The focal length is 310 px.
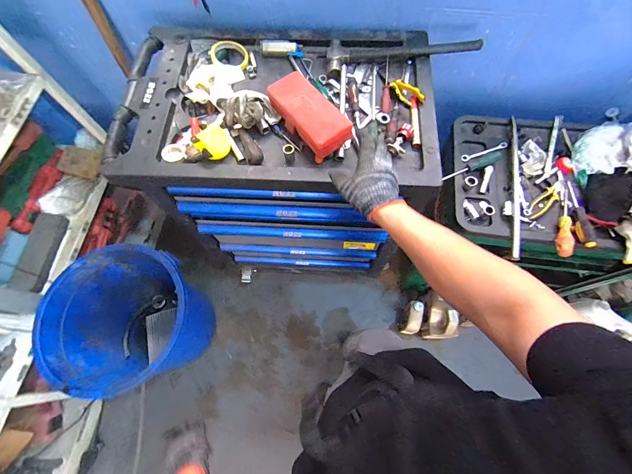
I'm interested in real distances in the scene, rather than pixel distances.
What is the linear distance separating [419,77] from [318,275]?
3.256ft

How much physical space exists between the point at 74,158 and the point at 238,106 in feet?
3.205

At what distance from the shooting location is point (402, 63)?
80.4 centimetres

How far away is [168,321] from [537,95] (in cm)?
171.6

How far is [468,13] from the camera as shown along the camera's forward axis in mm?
784

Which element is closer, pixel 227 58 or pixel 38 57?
pixel 227 58

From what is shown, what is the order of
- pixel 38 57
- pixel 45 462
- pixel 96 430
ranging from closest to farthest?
1. pixel 38 57
2. pixel 45 462
3. pixel 96 430

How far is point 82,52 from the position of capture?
1.084 meters

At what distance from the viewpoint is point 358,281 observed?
1.512 m

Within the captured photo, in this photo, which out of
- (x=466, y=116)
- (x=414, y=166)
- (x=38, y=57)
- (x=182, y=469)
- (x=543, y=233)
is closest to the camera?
(x=182, y=469)

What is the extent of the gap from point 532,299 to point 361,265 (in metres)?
0.956

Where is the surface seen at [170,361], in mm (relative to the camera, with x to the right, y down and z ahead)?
(-672, 577, 1422)

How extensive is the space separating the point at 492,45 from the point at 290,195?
0.705m

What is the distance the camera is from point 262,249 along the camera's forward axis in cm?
118.9

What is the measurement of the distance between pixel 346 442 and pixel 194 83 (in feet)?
2.634

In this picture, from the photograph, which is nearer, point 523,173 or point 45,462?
point 523,173

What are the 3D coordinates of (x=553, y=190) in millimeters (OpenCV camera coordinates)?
(639, -125, 828)

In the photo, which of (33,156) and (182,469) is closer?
(182,469)

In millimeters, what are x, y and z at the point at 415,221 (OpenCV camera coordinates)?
(155, -24, 479)

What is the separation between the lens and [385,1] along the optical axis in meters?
0.780

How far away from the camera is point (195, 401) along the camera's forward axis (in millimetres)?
1425

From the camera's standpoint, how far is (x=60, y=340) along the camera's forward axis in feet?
3.484

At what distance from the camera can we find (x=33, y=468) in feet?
3.862
